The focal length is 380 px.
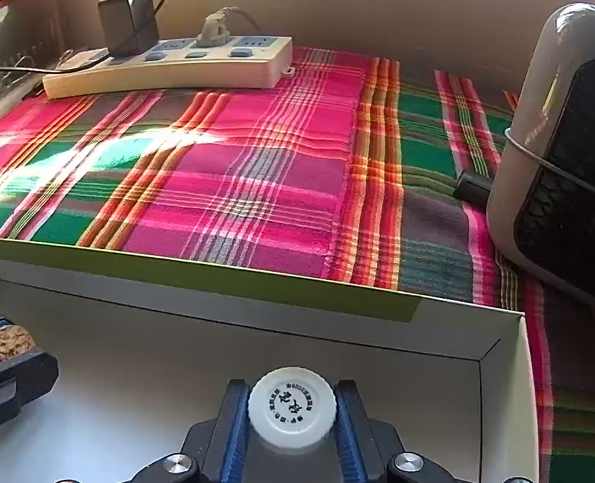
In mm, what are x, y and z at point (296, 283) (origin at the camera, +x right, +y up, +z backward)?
(0, -13, -117)

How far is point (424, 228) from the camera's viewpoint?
0.601 ft

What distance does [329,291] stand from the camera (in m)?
0.117

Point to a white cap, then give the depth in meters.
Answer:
(293, 407), 0.103 meters

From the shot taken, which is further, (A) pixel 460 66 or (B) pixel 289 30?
(B) pixel 289 30

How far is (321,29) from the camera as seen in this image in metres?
0.391

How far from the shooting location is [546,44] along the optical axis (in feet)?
0.359

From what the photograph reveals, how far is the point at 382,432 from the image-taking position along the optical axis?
0.289ft

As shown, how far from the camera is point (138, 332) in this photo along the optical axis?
5.46 inches

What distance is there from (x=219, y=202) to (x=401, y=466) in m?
0.153

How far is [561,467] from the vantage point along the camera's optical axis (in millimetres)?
101

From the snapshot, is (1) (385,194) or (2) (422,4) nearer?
(1) (385,194)

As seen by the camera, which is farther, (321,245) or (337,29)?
(337,29)

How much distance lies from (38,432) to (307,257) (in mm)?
137

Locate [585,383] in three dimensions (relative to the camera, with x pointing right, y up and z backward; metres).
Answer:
(0.131, -0.058, -0.125)

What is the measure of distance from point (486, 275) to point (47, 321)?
20.4 cm

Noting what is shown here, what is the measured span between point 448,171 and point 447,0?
0.829 feet

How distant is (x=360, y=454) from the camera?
78mm
